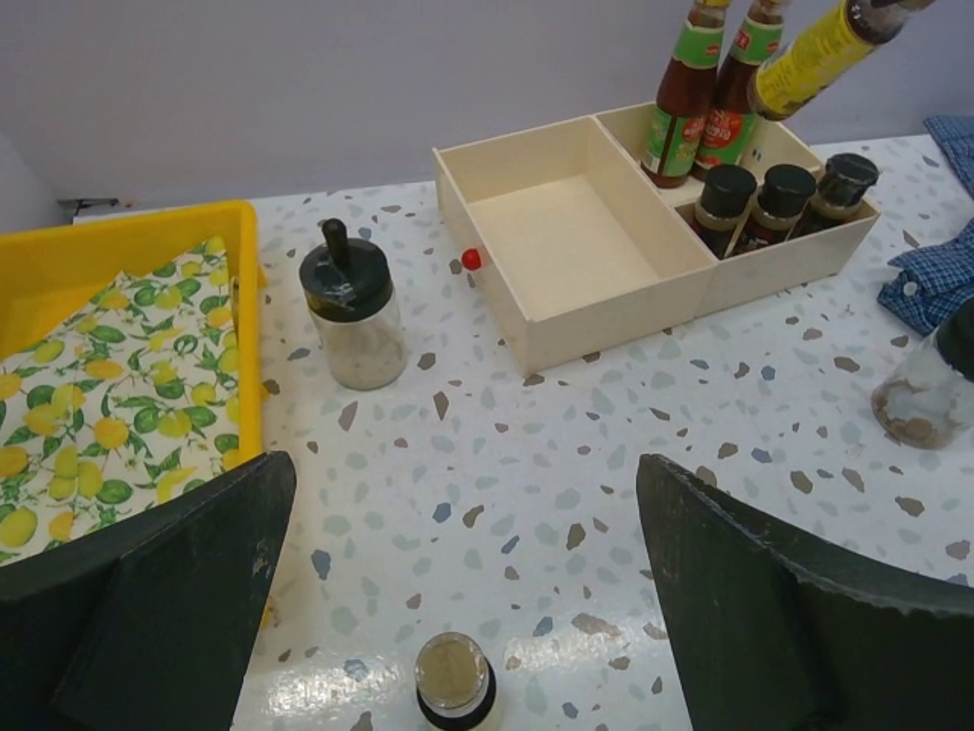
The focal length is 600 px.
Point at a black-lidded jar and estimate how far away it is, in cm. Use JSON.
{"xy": [728, 189], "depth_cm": 46.8}
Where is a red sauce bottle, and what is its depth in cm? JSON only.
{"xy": [685, 95], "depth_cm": 54.9}
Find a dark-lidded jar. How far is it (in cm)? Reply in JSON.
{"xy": [849, 175], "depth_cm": 47.9}
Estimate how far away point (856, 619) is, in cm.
6.1
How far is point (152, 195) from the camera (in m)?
0.644
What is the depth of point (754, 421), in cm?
47.2
